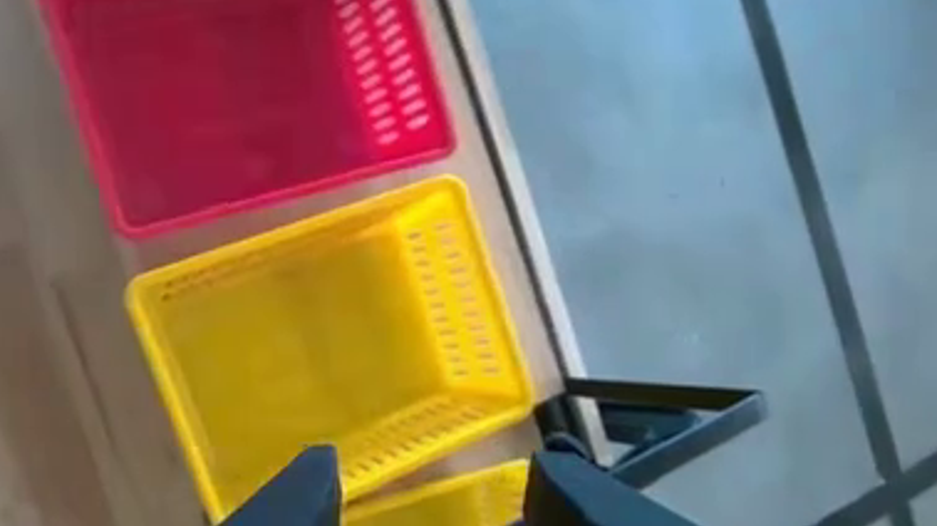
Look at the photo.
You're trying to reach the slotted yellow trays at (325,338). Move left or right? The slotted yellow trays at (325,338)? left.
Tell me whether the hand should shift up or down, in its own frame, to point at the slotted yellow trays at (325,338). Move down.
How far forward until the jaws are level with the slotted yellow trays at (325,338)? That'd be 275 mm.
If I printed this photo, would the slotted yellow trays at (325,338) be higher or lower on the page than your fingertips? In the photo, the slotted yellow trays at (325,338) appears higher than the fingertips.
